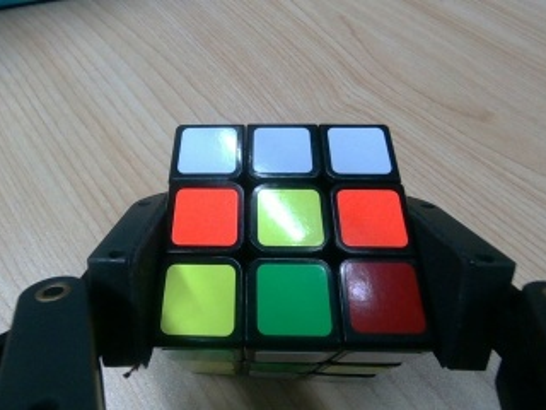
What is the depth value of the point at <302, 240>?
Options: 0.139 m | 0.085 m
0.085 m
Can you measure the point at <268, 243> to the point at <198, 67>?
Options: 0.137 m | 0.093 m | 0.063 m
0.137 m
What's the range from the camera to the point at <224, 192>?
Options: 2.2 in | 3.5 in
3.5 in
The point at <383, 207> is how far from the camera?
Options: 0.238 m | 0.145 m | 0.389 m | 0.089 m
0.089 m
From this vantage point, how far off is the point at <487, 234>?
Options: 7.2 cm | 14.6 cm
14.6 cm
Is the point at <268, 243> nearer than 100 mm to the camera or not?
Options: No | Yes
Yes
